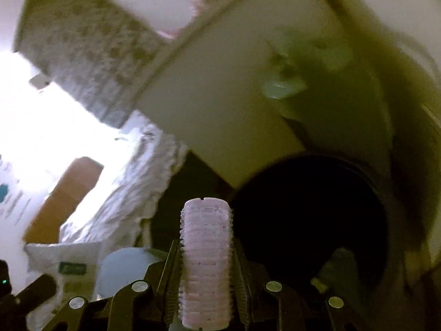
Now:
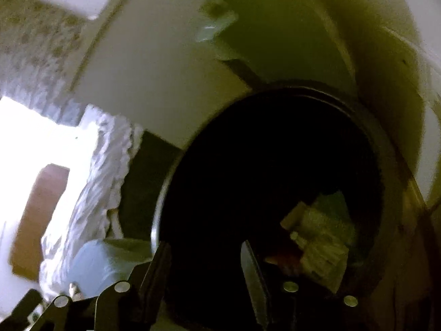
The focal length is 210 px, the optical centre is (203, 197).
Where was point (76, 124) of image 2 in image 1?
[119, 126]
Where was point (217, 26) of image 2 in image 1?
[287, 87]
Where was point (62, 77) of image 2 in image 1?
[114, 78]
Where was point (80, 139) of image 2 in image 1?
[119, 141]
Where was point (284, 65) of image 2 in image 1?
[335, 133]
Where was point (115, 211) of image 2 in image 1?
[148, 221]
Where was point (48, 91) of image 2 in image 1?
[98, 88]
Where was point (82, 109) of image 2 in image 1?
[128, 113]
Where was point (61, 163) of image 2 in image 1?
[96, 159]
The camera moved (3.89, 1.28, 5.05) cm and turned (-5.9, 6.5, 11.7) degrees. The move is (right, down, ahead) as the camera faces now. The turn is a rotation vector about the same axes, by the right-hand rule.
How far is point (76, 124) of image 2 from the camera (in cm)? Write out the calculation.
In image 1: (119, 126)
Lens distortion: too large to triangulate
Depth ≈ 191.1 cm
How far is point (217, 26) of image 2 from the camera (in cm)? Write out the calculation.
In image 1: (287, 87)
Lens distortion: too large to triangulate
Depth ≈ 20.4 cm
